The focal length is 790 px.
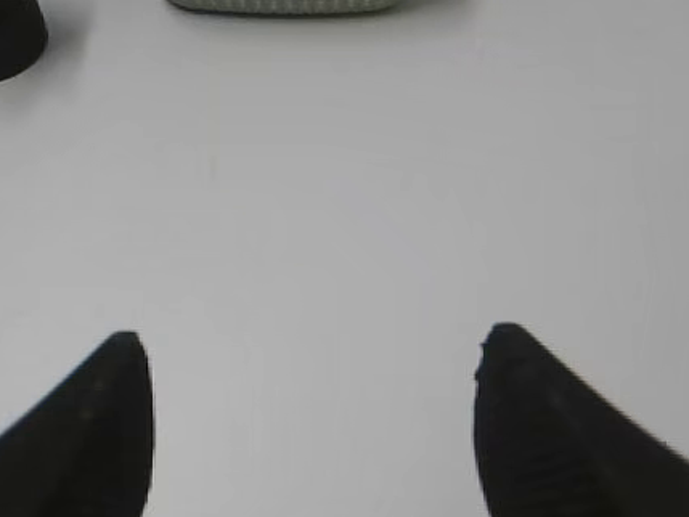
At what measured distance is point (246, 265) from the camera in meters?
0.398

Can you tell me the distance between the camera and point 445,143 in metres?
0.447

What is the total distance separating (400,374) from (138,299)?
13.3 centimetres

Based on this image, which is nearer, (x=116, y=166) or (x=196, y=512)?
(x=196, y=512)

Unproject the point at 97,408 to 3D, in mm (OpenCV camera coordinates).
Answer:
(-29, 18, 93)

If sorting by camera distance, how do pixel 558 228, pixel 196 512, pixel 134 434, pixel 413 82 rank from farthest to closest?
pixel 413 82
pixel 558 228
pixel 196 512
pixel 134 434

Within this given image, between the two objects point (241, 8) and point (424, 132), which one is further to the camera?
point (241, 8)

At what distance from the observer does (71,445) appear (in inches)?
3.38

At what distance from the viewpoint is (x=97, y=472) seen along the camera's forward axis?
0.307ft

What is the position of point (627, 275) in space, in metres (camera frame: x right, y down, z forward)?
(0.139, 0.008, 0.395)

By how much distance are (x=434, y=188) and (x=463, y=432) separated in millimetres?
138

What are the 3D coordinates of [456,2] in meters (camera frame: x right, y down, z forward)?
(0.075, -0.171, 0.522)

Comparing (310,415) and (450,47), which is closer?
(310,415)

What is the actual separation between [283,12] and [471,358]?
0.884 ft

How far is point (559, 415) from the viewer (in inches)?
3.66

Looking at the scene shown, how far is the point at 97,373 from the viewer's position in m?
0.101

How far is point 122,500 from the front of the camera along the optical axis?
4.12 inches

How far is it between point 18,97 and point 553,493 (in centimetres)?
45.7

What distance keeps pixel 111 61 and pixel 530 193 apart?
27.0cm

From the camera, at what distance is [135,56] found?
1.616 ft

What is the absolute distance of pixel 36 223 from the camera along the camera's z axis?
0.415 meters

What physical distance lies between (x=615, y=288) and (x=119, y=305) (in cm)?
24.3

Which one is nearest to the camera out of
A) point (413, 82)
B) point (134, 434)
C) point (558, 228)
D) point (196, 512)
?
point (134, 434)
